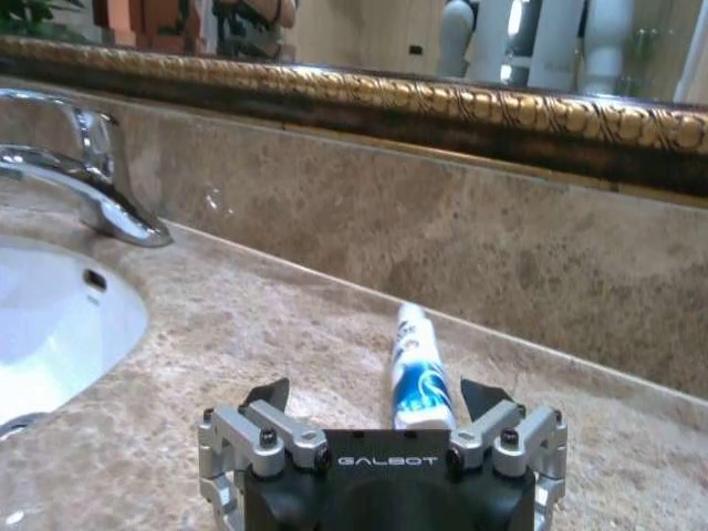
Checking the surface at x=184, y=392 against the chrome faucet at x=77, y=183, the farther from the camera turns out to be the chrome faucet at x=77, y=183.
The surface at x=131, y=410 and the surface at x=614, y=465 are 31.8 centimetres apart.
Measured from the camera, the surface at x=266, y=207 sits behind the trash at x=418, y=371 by 23.1 centimetres.
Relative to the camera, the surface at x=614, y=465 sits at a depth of 24.0 centimetres.
